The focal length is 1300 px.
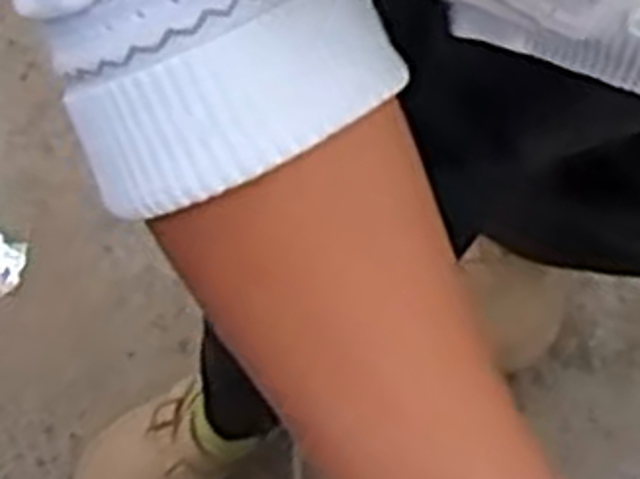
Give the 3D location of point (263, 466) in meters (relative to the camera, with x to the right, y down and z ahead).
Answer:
(-0.054, 0.214, 1.244)

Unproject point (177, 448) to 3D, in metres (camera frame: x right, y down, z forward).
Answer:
(-0.126, 0.184, 1.151)

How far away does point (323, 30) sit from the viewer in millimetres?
337

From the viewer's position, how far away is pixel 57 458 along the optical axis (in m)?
1.239

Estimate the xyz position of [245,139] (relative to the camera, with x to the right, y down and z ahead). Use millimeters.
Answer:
(-19, -25, 323)

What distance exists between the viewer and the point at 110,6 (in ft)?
1.039

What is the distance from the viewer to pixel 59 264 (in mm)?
1256

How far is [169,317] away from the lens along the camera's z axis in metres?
1.260

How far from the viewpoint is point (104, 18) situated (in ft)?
1.045

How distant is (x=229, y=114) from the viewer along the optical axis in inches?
12.65

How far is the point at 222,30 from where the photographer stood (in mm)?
321

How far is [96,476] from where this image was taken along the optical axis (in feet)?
3.871
